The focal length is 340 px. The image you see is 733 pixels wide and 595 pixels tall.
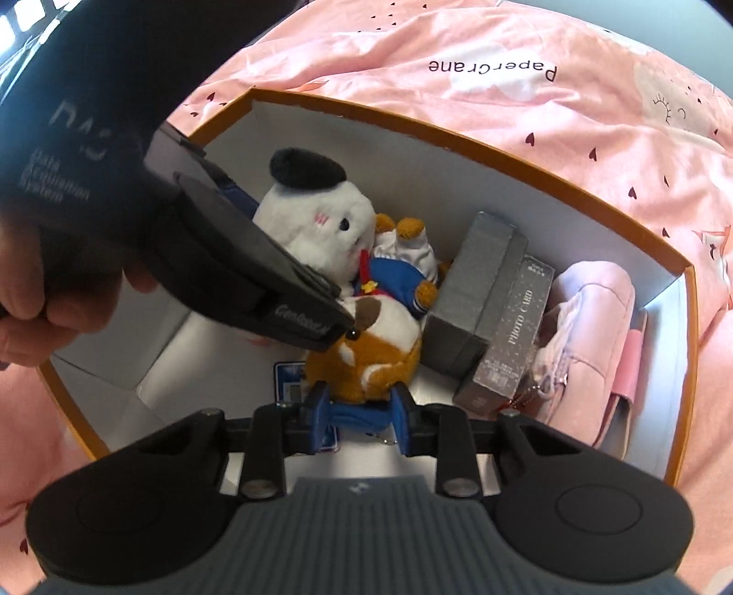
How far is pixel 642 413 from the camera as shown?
126 mm

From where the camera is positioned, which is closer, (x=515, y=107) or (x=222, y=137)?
(x=222, y=137)

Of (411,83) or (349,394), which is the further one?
(411,83)

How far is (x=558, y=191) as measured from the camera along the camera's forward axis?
14.6 cm

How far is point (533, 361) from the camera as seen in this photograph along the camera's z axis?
157mm

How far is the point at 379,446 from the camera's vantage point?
201mm

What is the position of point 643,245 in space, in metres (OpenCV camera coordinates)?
(0.149, -0.035, 0.133)

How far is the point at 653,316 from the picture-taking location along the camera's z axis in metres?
0.148

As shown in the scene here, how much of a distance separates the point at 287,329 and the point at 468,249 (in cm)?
11.1

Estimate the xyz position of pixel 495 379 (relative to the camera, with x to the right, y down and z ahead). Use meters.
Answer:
(0.067, 0.034, 0.161)

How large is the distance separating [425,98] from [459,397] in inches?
13.12

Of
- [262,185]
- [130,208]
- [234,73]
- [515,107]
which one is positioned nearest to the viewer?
[130,208]

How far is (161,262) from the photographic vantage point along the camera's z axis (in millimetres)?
73

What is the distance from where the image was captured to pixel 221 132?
0.194 meters

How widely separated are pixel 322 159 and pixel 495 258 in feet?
0.351

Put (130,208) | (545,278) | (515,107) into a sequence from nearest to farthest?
1. (130,208)
2. (545,278)
3. (515,107)

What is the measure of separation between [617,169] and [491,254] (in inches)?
9.56

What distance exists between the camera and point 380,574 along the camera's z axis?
3.6 cm

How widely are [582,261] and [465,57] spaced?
36.5 centimetres

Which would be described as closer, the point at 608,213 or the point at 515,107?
the point at 608,213

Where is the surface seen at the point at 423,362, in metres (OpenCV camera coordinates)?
(0.040, 0.033, 0.216)

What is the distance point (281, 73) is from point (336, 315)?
46.4 centimetres

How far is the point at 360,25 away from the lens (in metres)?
0.550
